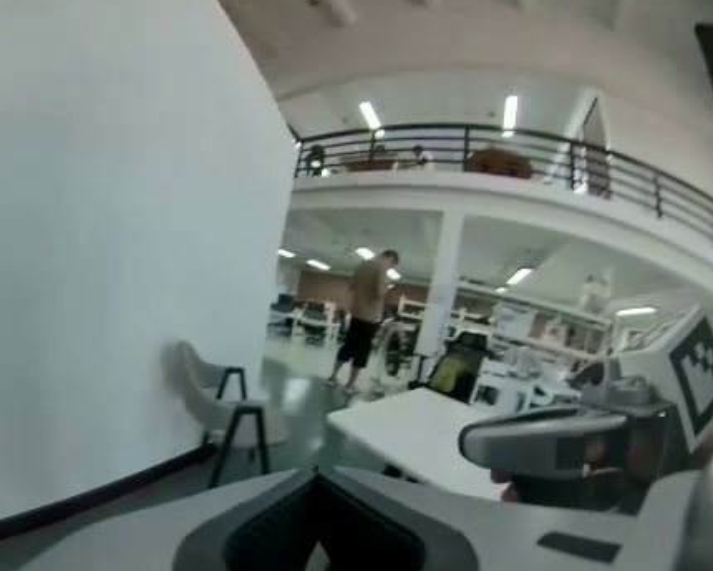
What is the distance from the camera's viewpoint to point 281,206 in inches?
60.49

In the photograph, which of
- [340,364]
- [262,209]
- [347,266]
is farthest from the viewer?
[347,266]

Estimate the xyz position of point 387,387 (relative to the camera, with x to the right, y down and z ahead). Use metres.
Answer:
(0.463, 1.402, 3.321)

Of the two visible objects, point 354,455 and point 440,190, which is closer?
point 354,455

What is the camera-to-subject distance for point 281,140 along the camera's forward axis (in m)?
1.450

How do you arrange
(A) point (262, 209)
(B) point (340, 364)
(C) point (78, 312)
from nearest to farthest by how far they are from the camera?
(C) point (78, 312)
(A) point (262, 209)
(B) point (340, 364)

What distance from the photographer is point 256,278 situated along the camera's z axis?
1392 mm

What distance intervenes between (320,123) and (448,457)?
275.91 inches

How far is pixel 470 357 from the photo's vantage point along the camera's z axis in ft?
7.527

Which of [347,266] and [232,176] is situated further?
[347,266]

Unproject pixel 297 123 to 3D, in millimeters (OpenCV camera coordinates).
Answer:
(-1311, -4139, 5908)

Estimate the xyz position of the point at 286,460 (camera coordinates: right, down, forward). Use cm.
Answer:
(-41.5, 109.5, 127.8)

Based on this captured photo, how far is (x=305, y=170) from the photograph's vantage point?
4.326 metres

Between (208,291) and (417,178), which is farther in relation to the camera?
(417,178)

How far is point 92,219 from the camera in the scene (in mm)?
553

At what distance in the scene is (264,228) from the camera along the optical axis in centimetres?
141.0

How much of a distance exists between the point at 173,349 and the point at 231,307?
0.389m

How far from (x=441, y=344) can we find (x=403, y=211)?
1.672m

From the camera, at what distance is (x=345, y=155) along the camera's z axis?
3.987m

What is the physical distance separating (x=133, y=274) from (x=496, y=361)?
114.95 inches

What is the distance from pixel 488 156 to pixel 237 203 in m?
3.207

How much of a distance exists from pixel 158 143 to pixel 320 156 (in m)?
3.942

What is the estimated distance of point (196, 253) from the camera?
99.4 centimetres
